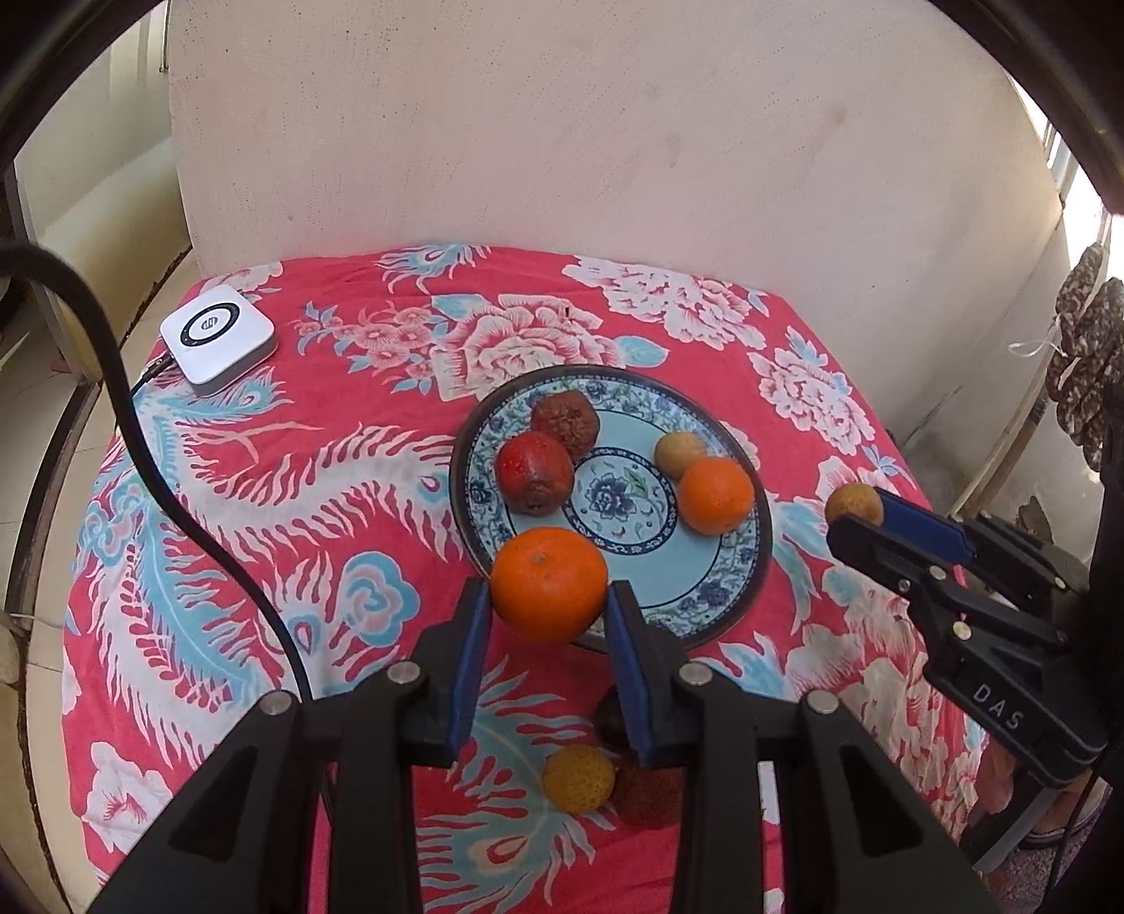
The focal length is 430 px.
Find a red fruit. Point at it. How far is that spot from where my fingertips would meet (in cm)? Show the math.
Where the fingertips would meet: at (541, 593), depth ≈ 13.1 cm
Red fruit: at (532, 465), depth ≈ 15.7 cm
Forward = object depth - fingertip depth = 15.7 - 13.1 = 2.6 cm
Right of the fingertips ≈ -0.3 cm
Down from the fingertips ≈ -4.1 cm
Straight-line distance = sqrt(forward^2 + right^2 + down^2) = sqrt(2.6^2 + (-0.3)^2 + (-4.1)^2) = 4.9 cm
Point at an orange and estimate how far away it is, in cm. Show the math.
Location: (548, 582)
Opposite edges: (491, 573), (605, 594)
Apparent size = sqrt((605 - 491)^2 + (594 - 573)^2) = 116 px
Actual size ≈ 3.2 cm
Distance from the camera = focal length * actual size / apparent size = 430 * 3.2 / 116 = 11.9 cm
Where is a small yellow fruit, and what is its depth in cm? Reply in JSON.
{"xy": [579, 775], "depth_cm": 10.8}
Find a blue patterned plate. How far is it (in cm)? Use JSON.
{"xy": [693, 582], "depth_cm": 17.2}
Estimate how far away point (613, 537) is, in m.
0.18
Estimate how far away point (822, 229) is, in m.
0.32
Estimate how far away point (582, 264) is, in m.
0.31
